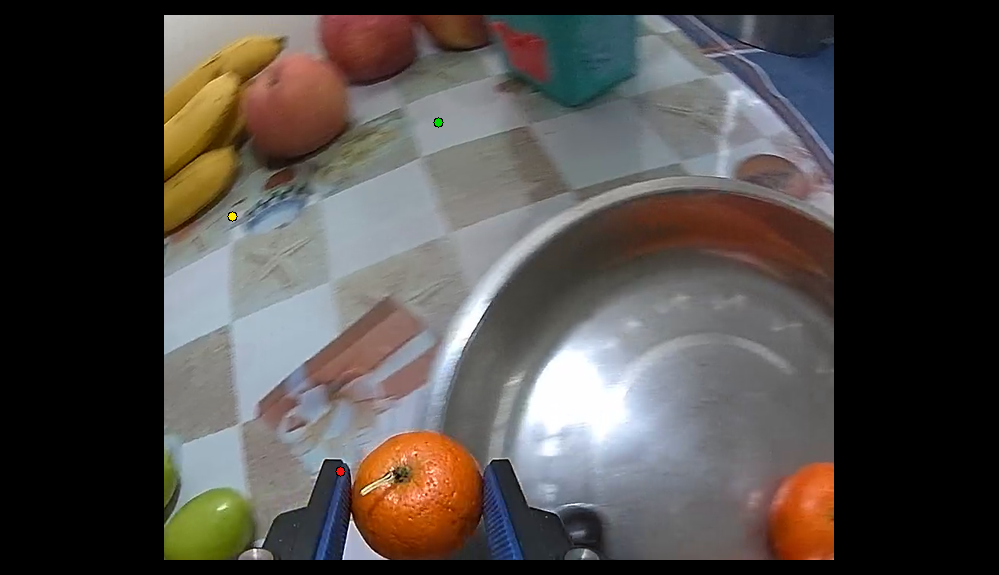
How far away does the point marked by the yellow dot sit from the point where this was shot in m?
0.279
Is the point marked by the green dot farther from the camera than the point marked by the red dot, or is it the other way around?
point marked by the green dot
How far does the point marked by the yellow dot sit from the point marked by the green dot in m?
0.152
